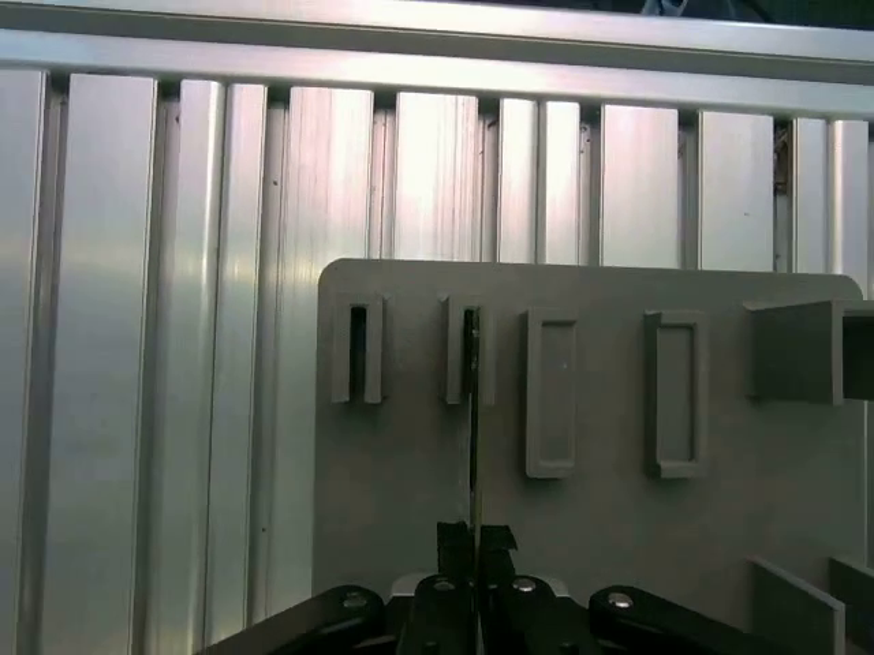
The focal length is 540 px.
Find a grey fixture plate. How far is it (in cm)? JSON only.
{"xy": [744, 478], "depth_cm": 19.9}
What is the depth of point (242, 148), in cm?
20.1
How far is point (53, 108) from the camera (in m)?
0.199
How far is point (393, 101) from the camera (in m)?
0.210
